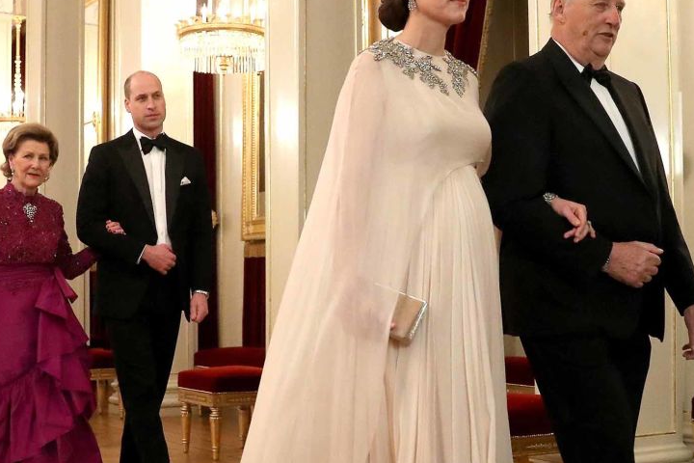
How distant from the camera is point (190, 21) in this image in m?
6.99

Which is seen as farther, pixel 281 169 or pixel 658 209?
pixel 281 169

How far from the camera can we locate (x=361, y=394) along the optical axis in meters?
2.23

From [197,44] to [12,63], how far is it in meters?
6.10

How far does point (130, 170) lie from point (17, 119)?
6.21 meters

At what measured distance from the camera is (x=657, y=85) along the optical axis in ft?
13.7

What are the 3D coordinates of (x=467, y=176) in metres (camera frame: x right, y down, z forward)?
(0.25, -0.12, 2.36)

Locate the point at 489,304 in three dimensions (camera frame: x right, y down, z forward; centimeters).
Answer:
(29, 15, 232)

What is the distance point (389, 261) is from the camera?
2265 millimetres

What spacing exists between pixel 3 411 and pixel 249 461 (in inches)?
71.8

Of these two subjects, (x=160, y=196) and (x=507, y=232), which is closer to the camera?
(x=507, y=232)

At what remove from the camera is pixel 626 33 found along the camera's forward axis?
13.7ft

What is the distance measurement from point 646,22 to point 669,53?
0.14m

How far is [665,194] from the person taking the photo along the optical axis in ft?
8.58

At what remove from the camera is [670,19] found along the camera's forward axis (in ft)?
13.6

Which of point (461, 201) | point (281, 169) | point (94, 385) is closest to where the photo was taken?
point (461, 201)

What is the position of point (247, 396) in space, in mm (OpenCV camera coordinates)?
(-514, 848, 5690)

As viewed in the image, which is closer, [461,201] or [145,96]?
[461,201]

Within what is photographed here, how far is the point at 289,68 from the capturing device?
5.78 metres

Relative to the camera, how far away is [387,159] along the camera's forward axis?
230 cm

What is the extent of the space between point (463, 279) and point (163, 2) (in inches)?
223

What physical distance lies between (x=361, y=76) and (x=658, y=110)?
2.18 m

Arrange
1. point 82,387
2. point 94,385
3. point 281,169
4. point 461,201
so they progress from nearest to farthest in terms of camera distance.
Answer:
point 461,201 → point 82,387 → point 281,169 → point 94,385
